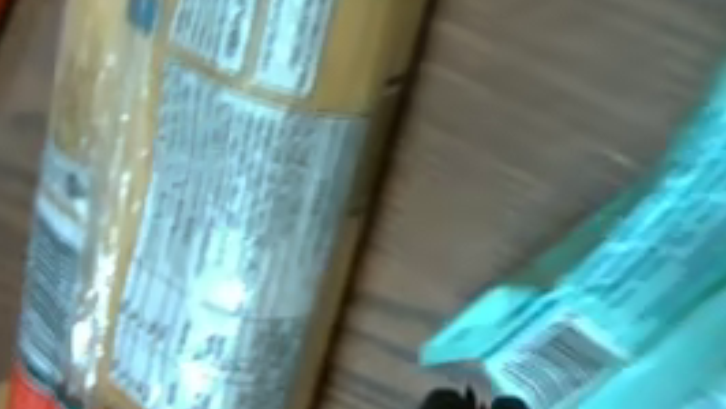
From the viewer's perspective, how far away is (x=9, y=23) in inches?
9.99

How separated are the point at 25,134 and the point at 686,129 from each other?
0.606 ft

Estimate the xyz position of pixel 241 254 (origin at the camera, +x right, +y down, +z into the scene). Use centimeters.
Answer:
(-2.4, 1.0, 18.6)

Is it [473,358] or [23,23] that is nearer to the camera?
[473,358]

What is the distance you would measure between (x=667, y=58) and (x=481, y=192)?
4.9 cm

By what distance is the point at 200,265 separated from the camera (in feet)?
0.626

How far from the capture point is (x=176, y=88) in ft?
0.595

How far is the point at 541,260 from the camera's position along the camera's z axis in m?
0.183

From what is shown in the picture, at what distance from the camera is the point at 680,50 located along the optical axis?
6.18 inches

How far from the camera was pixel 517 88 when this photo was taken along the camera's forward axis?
0.177 meters

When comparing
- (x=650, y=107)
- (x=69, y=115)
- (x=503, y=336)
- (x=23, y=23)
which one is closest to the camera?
(x=650, y=107)

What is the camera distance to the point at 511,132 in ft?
0.591

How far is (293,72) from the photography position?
169 mm

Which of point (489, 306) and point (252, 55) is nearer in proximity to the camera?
point (252, 55)

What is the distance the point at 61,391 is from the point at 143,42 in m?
0.094

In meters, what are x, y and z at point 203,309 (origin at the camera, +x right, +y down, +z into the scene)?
(-0.032, 0.021, 0.194)

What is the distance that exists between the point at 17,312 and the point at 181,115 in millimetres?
130

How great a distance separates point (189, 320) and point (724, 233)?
11.1cm

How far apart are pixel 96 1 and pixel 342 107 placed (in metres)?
0.060

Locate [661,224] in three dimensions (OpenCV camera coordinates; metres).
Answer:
(0.053, 0.004, 0.153)

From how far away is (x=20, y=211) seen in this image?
10.69 inches

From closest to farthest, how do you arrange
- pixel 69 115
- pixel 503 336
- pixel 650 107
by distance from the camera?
pixel 650 107
pixel 503 336
pixel 69 115

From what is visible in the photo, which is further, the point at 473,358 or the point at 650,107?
the point at 473,358
